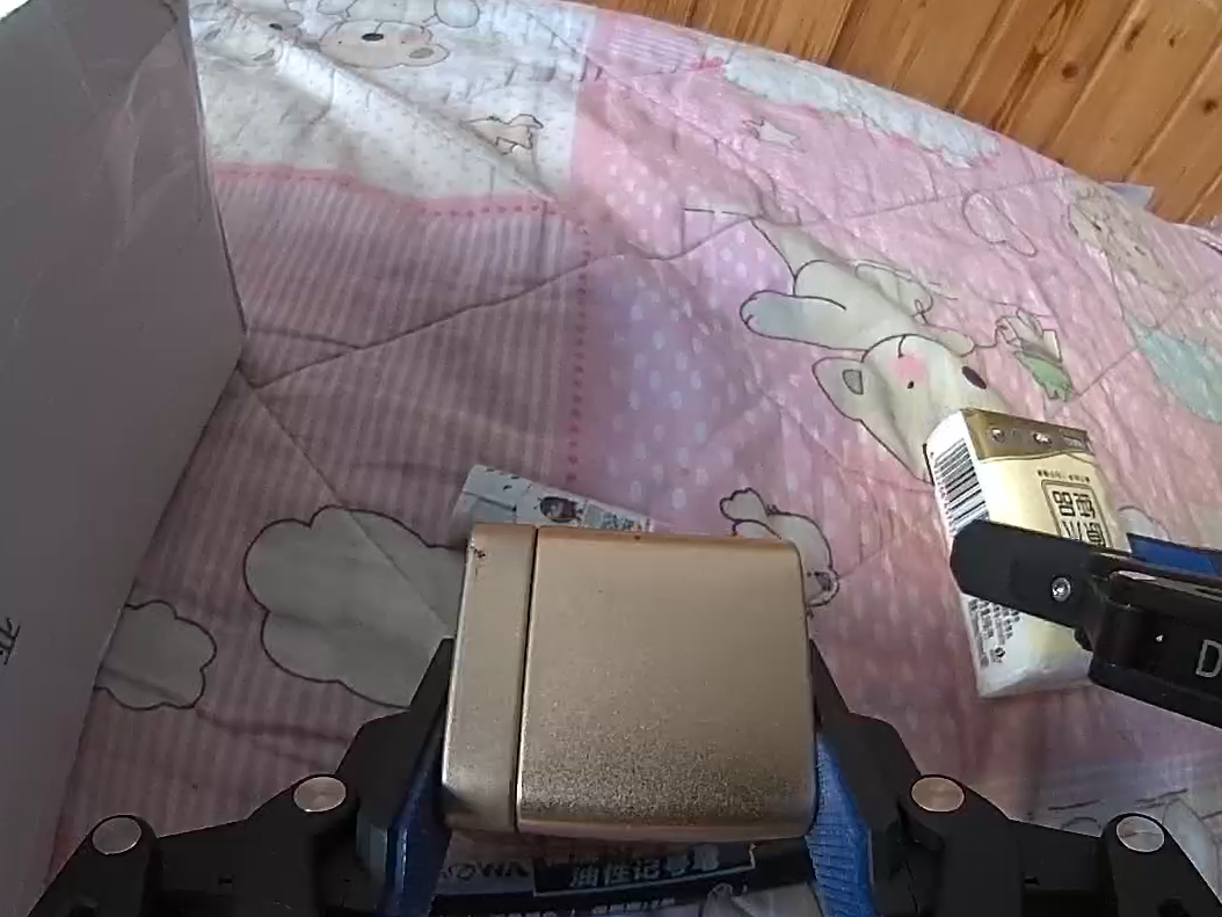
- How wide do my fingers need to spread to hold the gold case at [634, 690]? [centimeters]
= 5.1
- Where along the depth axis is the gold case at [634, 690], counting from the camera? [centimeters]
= 9.5
